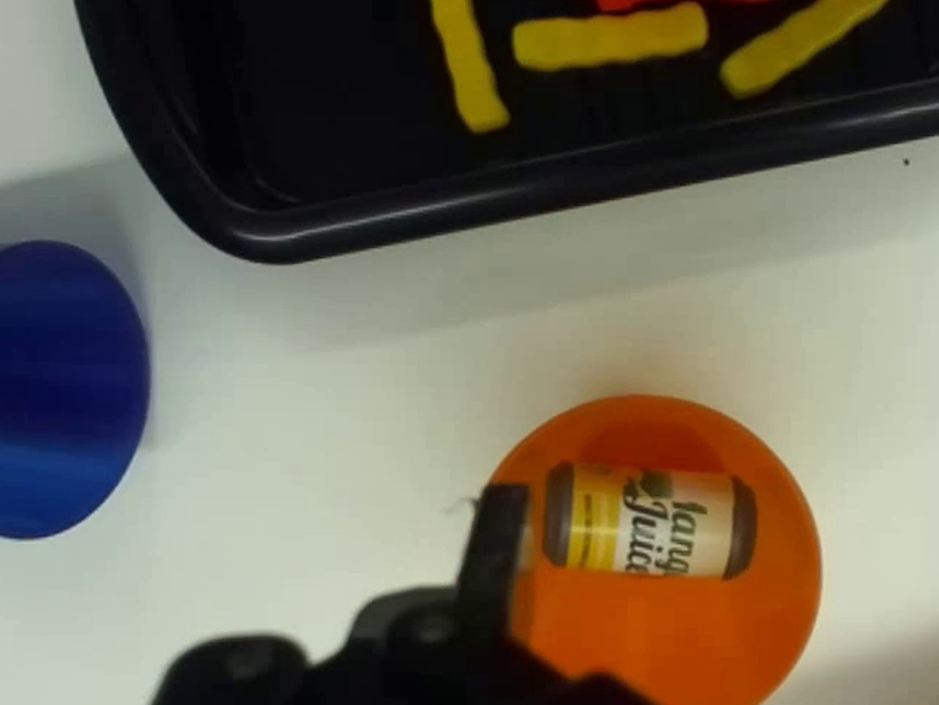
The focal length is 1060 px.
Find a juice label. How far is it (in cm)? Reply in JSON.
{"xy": [652, 517], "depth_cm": 24.9}
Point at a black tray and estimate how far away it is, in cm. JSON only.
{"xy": [265, 52], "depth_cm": 30.1}
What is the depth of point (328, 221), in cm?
27.7
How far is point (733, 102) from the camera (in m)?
0.291
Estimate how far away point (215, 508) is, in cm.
32.0
